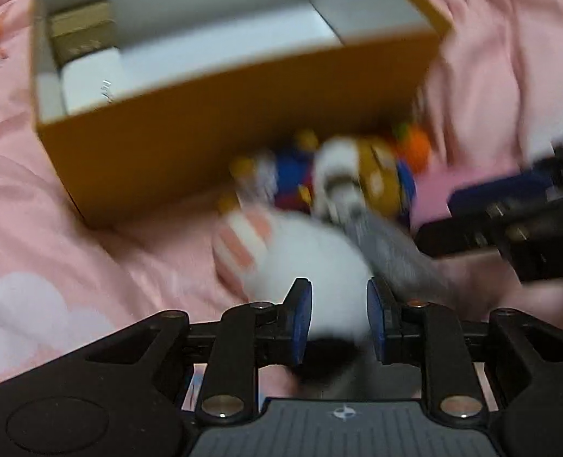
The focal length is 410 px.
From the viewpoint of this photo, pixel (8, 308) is 18.2 cm away.
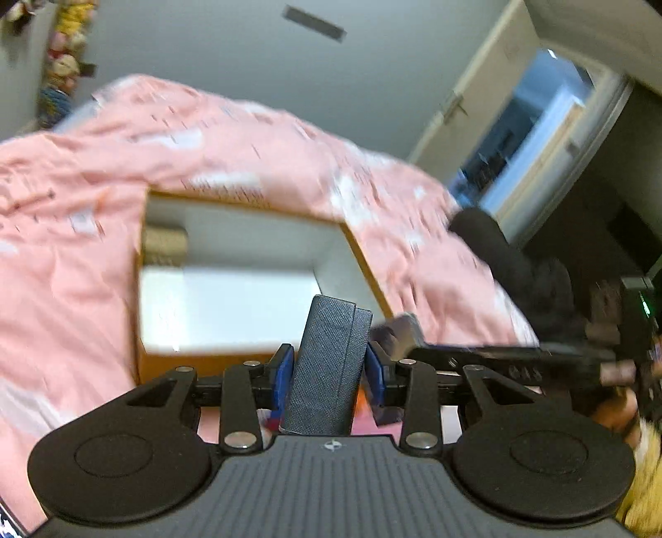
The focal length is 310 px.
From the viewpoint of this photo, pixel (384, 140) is 216.7 cm away.
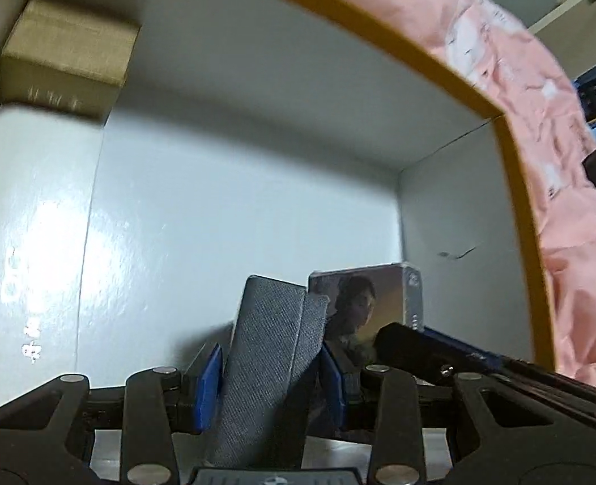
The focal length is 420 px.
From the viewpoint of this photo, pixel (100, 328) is 18.1 cm away.
